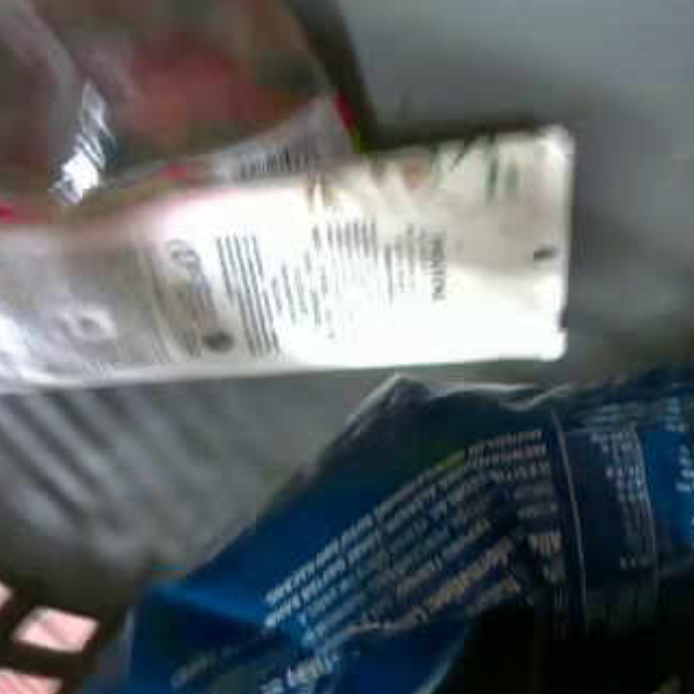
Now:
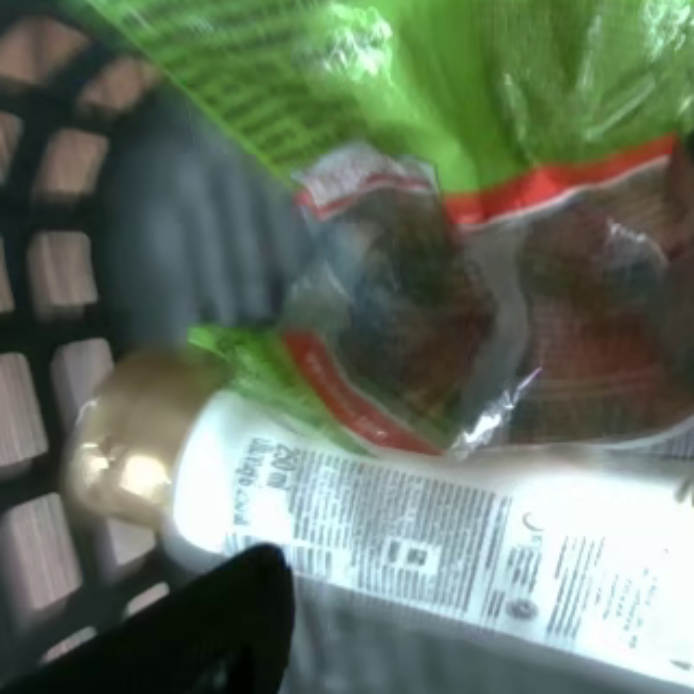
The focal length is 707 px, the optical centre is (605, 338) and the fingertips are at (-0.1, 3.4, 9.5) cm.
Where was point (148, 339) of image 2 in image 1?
out of view
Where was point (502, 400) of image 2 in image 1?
[78, 144]
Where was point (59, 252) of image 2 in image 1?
out of view
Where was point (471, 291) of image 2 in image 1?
[14, 55]
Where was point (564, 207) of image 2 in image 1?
out of view
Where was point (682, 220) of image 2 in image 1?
out of view
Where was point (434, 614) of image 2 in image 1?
[144, 375]
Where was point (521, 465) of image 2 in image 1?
[144, 206]
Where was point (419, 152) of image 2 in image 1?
out of view
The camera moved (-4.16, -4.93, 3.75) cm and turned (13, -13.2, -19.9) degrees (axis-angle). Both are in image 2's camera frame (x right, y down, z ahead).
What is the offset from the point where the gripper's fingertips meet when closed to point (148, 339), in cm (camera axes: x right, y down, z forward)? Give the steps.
Same point in image 1: out of view, so can't triangulate
Depth ≈ 19.8 cm
Right of the camera = (x − centre x) × depth / focal length = (148 − 605) × 19.8 / 707 = -12.8 cm
Down from the camera = (y − centre y) × depth / focal length = (339 − 338) × 19.8 / 707 = 0.0 cm
From the fingertips = (right, down, depth) − fingertips = (-12.8, 0.0, 19.8) − (-0.1, 3.4, 9.5) = (-12.7, -3.4, 10.3) cm
Would the fingertips close on that exact spot? no
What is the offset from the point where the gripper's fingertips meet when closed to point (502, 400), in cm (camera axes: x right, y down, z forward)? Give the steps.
Same point in image 1: (78, 144)
Lens distortion: small
With the camera's turn undone = (78, 144) rotated by (-13, 13.2, 19.9) degrees = (368, 205)
Shift in y = 205 − 400 = -195 px
Pixels from centre = 205 − 338 = -133 px
Depth = (focal length × move down − pixels from centre × move ahead) / shift = (707 × (-4.93) − (-133) × 3.75) / (-195) = (-3485.51 − (-498.75)) / (-195) = -2986.76 / (-195) = 15.3 cm
Right of the camera = (x − centre x) × depth / focal length = (502 − 605) × 15.3 / 707 = -2.2 cm
Down from the camera = (y − centre y) × depth / focal length = (400 − 338) × 15.3 / 707 = 1.3 cm
From the fingertips = (right, down, depth) − fingertips = (-2.2, 1.3, 15.3) − (-0.1, 3.4, 9.5) = (-2.1, -2.1, 5.8) cm
Would the fingertips close on that exact spot? no
